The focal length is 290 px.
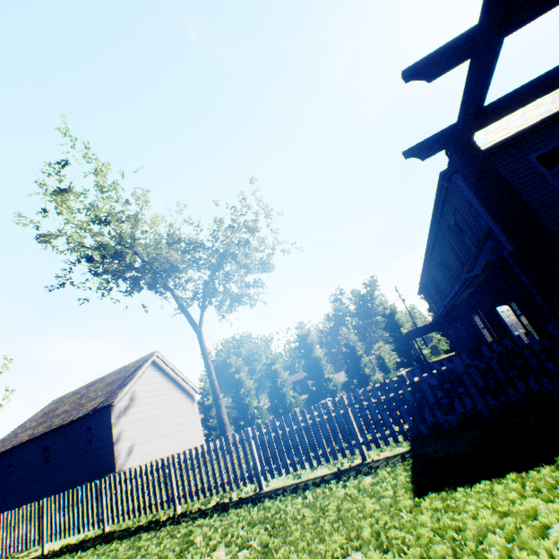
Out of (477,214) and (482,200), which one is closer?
(482,200)

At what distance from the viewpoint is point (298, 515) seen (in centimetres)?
444

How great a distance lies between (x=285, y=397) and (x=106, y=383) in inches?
807

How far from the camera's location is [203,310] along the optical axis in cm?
2207

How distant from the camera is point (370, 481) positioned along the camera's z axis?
4.80 metres

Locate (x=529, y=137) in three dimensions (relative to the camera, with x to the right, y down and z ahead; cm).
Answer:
(829, -470, 948)

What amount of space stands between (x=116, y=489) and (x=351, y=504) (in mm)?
7947

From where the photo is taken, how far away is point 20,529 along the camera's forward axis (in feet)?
31.4

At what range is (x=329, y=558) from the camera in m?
3.09

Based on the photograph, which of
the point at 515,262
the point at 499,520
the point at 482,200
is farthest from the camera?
the point at 515,262

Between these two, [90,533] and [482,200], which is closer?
[482,200]

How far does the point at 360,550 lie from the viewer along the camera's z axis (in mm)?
3055

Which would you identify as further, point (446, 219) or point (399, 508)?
point (446, 219)

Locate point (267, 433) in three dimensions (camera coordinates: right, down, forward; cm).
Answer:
(-31, 390, 726)

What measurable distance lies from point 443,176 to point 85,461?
97.9 ft

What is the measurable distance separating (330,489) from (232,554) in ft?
6.31

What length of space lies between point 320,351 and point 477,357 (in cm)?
3124

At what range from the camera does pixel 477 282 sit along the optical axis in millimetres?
12353

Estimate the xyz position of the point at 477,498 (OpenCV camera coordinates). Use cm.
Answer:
(220, 243, 317)

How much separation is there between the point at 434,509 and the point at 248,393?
39.4 meters

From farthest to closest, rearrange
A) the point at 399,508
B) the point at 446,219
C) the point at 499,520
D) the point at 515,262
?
the point at 446,219 → the point at 515,262 → the point at 399,508 → the point at 499,520

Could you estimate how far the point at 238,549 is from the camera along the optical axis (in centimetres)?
413

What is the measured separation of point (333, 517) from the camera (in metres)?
3.95
